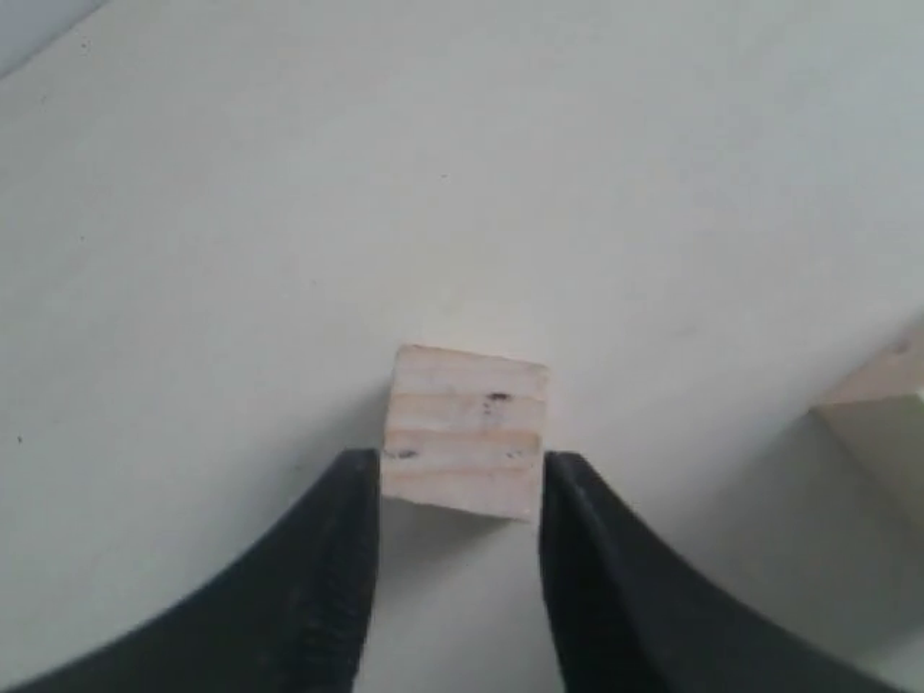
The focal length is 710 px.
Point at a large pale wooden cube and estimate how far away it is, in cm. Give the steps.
Location: (467, 412)
Opposite edges: (388, 421), (542, 443)
Size in pixels = √((542 − 388)² + (443 − 421)²) = 156 px
Actual size ≈ 4.9 cm
Distance = focal length × actual size ÷ size in pixels = 710 × 4.9 ÷ 156 = 22.3 cm
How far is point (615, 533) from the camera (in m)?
0.089
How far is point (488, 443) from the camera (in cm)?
22.2
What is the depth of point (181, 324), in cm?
29.7
